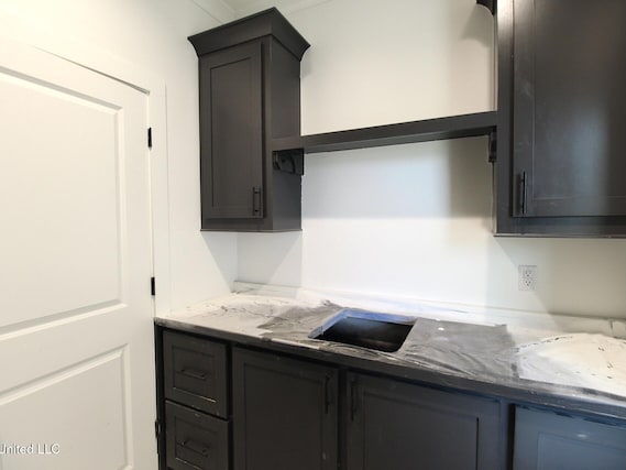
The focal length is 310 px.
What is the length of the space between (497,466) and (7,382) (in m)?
1.67

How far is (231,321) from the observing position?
1.50 meters

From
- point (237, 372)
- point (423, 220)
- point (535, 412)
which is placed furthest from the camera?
point (423, 220)

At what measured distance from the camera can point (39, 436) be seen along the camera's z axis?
3.85 ft

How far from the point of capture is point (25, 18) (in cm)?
112

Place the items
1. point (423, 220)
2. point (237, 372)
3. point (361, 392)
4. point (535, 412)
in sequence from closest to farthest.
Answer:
point (535, 412) < point (361, 392) < point (237, 372) < point (423, 220)

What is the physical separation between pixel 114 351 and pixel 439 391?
1393 millimetres

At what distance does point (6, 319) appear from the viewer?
3.56 ft

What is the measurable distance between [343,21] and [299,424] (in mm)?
2063

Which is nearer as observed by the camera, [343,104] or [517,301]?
[517,301]

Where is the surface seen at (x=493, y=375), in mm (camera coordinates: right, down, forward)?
(566, 441, 954)

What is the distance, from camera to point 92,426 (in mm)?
1333

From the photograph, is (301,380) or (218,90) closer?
(301,380)

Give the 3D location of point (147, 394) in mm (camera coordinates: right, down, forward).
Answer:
(-833, 807, 1566)

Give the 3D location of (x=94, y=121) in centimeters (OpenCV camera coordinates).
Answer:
(-93, -48, 131)

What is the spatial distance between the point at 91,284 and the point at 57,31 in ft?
3.31

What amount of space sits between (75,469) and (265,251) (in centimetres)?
135

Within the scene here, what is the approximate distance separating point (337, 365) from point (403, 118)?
1.28 m

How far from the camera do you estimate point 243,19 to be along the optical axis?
1.59 metres

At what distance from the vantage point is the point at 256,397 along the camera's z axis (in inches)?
52.2

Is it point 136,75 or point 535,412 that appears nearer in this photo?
point 535,412

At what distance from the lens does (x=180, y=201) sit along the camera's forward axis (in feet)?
5.70

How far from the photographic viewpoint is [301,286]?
1968 millimetres
